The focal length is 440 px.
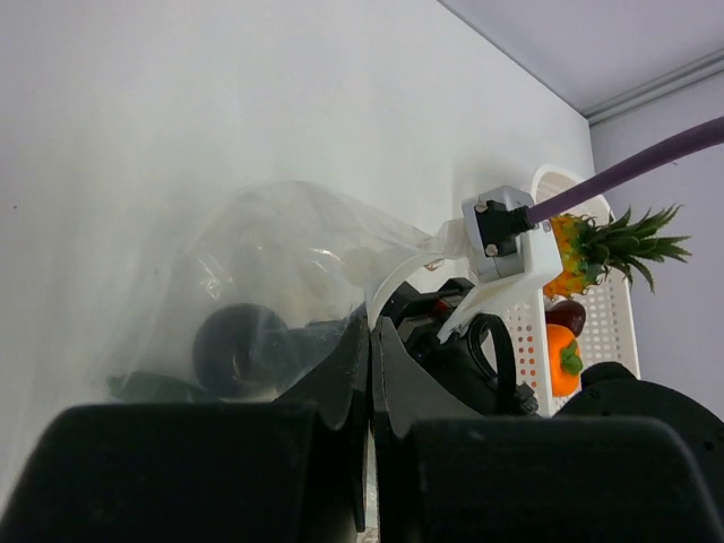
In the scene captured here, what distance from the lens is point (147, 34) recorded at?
1.073 ft

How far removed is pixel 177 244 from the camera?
0.313 metres

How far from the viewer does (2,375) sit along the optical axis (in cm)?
24.1

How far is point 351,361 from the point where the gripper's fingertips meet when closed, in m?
0.047

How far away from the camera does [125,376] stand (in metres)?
0.278

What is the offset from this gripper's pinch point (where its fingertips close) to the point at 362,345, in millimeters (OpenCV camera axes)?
(-2, 0, -35)

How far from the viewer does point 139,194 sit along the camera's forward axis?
0.994 ft

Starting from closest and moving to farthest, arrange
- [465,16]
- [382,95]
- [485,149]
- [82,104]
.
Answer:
[82,104] < [382,95] < [485,149] < [465,16]

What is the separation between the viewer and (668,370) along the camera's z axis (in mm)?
730

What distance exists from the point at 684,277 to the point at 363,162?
617mm

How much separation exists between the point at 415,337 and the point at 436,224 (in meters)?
0.317

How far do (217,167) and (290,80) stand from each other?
122 millimetres

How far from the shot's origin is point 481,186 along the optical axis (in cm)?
57.4

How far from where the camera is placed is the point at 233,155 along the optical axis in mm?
355

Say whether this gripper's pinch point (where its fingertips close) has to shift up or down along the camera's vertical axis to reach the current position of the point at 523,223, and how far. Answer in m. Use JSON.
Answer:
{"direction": "up", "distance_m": 0.039}

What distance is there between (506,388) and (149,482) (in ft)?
0.663

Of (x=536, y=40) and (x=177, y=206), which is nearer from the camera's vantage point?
(x=177, y=206)

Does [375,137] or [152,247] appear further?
[375,137]

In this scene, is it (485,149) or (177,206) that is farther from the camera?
(485,149)

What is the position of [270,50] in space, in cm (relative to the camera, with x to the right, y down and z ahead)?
(-8.8, -20.1, 39.8)

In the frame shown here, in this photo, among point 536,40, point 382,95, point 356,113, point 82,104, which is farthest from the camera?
point 536,40

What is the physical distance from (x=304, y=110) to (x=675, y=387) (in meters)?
0.730

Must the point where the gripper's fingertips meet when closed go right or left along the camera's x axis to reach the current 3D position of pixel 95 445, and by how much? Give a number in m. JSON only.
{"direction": "left", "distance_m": 0.022}

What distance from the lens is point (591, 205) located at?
61.5 centimetres

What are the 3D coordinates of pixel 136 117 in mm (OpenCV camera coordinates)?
(-164, -110, 311)

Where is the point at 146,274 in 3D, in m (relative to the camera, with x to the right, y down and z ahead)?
(-0.150, 0.001, 0.297)

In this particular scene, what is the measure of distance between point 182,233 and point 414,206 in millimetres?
252
